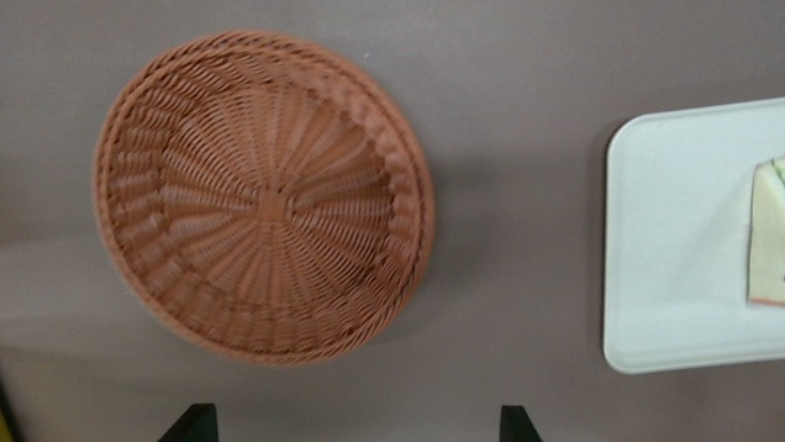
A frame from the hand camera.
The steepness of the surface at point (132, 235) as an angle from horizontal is 60 degrees.
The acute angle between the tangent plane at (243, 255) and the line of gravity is 89 degrees.
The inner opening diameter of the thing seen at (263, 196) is 0.27 m.
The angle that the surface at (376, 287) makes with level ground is 54 degrees.
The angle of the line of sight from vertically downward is 15 degrees.
